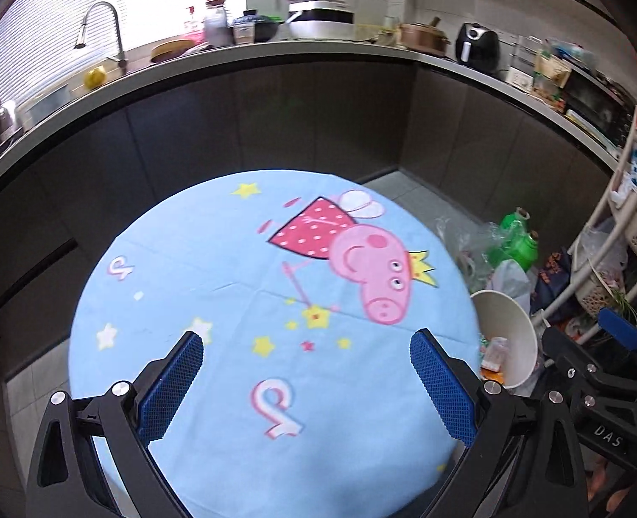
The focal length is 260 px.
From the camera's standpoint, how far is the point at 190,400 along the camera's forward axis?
0.691ft

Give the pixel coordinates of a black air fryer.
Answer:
(478, 45)

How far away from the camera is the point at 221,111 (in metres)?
0.694

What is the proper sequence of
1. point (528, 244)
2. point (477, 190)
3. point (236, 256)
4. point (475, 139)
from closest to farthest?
point (236, 256) < point (528, 244) < point (475, 139) < point (477, 190)

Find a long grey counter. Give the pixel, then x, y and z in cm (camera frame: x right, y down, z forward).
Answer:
(315, 58), at (-0.4, -73.6, 75.1)

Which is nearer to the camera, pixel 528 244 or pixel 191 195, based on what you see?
pixel 191 195

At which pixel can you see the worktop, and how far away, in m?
[230,283], 0.307 m

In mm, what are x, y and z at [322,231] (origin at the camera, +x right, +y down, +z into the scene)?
(6, -39, 370)

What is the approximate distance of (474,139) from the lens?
1.049m

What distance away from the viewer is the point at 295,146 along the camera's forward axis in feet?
3.227

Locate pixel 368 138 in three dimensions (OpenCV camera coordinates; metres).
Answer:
(0.263, -0.619, 1.226)

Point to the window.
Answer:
[61, 20]

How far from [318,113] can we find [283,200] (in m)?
0.722

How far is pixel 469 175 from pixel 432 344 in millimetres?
1420

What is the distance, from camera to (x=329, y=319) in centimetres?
28.1

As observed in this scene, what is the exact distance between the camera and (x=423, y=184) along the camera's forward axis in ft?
4.861

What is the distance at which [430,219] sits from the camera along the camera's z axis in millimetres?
1288

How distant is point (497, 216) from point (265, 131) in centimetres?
121.0

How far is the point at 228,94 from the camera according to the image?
67.1 centimetres

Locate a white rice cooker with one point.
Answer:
[321, 18]

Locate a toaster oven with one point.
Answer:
[595,105]

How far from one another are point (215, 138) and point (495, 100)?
48.28 inches

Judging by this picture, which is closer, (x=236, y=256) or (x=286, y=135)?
(x=236, y=256)
